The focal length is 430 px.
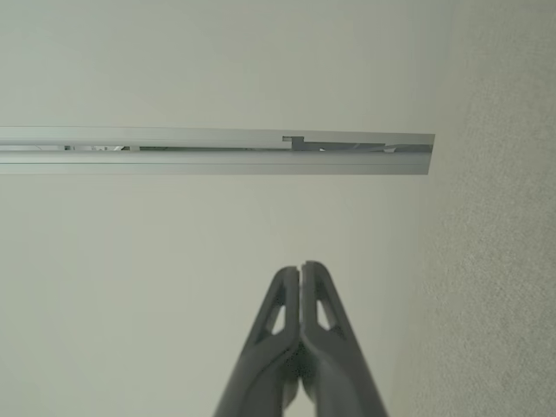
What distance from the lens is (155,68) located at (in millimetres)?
652

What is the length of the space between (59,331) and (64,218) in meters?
0.235

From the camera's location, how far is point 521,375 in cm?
21.0

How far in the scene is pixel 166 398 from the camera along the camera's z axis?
0.858m

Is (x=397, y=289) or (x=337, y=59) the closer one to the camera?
(x=337, y=59)

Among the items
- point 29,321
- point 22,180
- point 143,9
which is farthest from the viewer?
point 29,321

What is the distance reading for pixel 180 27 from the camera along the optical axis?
0.630 m

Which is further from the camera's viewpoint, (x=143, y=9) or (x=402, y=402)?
(x=143, y=9)

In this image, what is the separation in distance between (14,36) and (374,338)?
767mm

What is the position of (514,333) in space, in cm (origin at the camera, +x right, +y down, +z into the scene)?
(12.9, 6.8, 22.1)

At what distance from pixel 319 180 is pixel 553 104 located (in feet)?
1.635

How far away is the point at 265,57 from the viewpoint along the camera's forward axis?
639 millimetres

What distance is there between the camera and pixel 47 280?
0.778 metres

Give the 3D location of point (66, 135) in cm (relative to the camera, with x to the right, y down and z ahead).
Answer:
(-33.2, -11.5, 69.1)

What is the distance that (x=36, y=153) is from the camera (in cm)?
70.2

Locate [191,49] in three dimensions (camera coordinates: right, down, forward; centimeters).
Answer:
(-12.6, -23.0, 64.0)

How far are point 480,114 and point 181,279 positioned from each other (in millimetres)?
603

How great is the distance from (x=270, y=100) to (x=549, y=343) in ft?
1.772

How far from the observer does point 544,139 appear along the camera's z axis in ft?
0.697

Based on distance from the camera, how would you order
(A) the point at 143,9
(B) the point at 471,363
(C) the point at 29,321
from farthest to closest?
(C) the point at 29,321
(A) the point at 143,9
(B) the point at 471,363

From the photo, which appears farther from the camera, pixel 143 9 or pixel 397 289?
pixel 397 289

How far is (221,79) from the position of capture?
65.3cm

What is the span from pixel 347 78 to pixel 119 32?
0.335m
